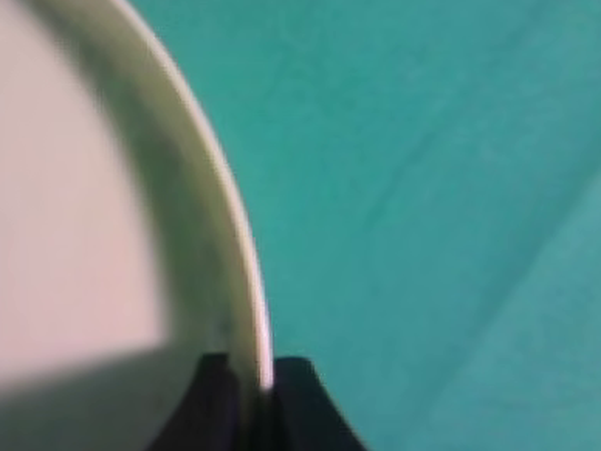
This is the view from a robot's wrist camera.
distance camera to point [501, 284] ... 0.156 metres.
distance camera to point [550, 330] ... 0.156 metres.
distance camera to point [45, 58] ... 0.129 metres.
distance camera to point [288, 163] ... 0.153 metres.
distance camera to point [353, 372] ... 0.153 metres.
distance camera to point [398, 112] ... 0.156 metres.
